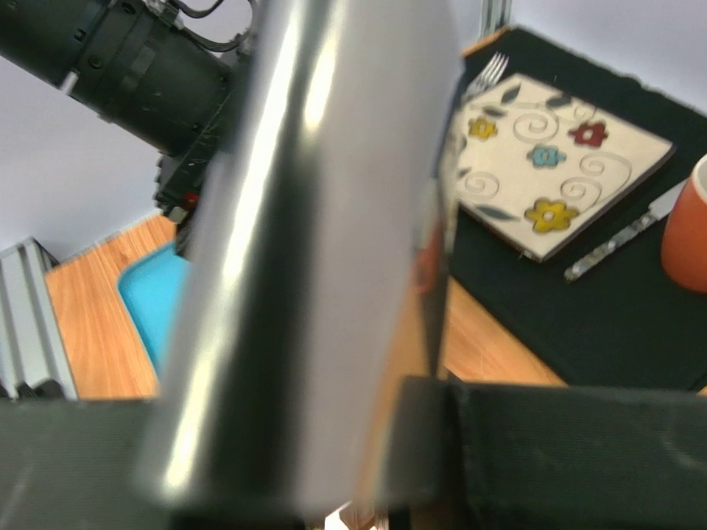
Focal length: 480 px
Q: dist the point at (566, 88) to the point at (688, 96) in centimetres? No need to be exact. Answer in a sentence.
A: The estimated distance from the point at (688, 96) to the point at (566, 88) is 13 centimetres.
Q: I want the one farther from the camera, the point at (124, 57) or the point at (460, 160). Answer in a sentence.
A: Of the point at (124, 57) and the point at (460, 160), the one with the larger depth is the point at (460, 160).
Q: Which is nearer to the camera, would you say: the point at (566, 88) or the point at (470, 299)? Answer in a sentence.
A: Comparing the point at (566, 88) and the point at (470, 299), the smaller distance from the camera belongs to the point at (470, 299).
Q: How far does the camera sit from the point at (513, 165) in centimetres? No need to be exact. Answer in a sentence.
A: Along the camera's viewing axis, the point at (513, 165) is 51 centimetres out.
